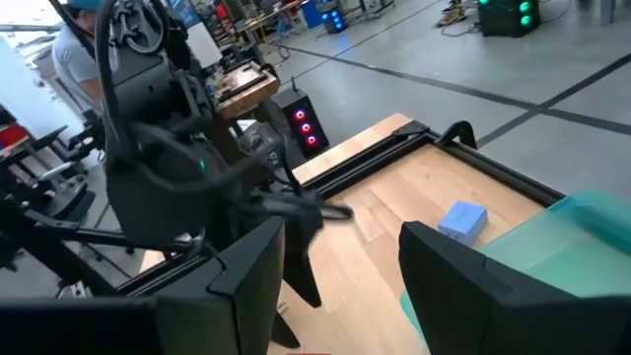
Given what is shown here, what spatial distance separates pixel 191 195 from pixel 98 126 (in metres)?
1.897

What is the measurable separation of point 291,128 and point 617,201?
223.5cm

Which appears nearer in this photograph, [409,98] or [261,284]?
[261,284]

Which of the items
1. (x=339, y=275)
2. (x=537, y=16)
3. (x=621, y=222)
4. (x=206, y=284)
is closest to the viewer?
(x=206, y=284)

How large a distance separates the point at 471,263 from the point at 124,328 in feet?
0.220

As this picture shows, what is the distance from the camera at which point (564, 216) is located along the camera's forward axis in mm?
368

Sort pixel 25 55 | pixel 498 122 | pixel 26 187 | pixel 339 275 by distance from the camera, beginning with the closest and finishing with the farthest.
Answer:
pixel 339 275
pixel 498 122
pixel 26 187
pixel 25 55

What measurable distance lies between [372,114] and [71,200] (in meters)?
2.489

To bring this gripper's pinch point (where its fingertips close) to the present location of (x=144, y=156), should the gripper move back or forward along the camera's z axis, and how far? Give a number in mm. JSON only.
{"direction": "forward", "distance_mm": 91}

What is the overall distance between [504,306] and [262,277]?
5.1 cm

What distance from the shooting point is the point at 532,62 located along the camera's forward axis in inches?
95.42

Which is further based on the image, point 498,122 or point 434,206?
point 498,122

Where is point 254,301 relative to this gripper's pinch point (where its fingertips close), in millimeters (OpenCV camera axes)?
(-24, 10, -38)

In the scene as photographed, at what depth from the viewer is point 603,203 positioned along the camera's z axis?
351 millimetres

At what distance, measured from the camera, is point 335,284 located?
47.8 centimetres

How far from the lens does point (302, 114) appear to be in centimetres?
247.6

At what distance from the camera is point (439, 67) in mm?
3036

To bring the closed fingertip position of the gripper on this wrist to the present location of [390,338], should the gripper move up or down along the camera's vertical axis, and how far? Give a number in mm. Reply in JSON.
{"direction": "down", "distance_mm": 177}

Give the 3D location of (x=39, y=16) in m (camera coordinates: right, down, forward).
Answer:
(-3.409, -1.968, 3.942)

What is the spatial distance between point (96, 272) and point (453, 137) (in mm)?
731

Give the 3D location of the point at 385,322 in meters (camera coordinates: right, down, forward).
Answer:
(0.089, 0.185, 0.399)

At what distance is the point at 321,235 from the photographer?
580mm

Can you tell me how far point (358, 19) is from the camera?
5612 mm

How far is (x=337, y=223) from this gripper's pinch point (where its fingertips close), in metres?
0.489

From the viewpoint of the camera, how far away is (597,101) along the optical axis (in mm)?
1804

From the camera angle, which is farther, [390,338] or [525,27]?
[525,27]

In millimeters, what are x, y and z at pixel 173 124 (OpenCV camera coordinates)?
(-96, -34, 217)
